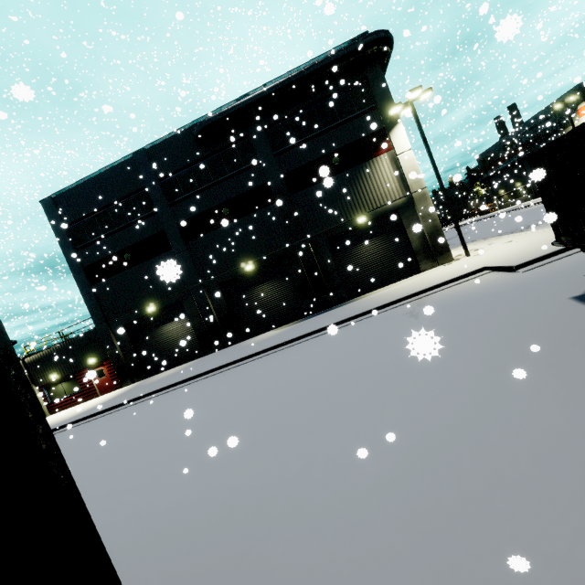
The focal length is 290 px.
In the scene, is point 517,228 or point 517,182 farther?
point 517,182

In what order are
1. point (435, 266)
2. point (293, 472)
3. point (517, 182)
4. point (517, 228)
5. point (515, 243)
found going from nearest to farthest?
1. point (293, 472)
2. point (515, 243)
3. point (435, 266)
4. point (517, 228)
5. point (517, 182)

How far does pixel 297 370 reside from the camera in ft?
33.6

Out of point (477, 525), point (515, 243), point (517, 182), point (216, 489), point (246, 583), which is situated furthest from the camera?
point (517, 182)

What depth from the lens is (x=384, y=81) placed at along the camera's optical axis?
17.9 metres

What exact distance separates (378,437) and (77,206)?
82.5 feet

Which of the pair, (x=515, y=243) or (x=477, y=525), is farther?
(x=515, y=243)

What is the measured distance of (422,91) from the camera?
54.9ft

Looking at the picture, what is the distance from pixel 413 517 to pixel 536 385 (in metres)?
3.04

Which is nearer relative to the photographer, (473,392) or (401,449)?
(401,449)

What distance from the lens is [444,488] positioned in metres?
3.53

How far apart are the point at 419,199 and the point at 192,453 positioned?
18.1m

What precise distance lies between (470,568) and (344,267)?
58.1 ft

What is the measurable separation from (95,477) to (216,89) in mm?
11783

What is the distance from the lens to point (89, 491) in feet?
24.4

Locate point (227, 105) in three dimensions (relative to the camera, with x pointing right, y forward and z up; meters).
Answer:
(-4.28, 19.16, 12.24)

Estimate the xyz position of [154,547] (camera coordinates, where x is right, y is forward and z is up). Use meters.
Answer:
(-2.13, 4.54, -3.95)

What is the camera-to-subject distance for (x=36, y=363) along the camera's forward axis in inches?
901

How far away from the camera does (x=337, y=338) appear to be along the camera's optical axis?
12.3 m

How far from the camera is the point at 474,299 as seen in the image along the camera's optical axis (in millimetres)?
10125

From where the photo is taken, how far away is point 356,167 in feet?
61.5

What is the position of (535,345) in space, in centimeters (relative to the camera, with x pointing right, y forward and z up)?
(444, 536, -98)

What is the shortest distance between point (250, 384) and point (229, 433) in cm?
344
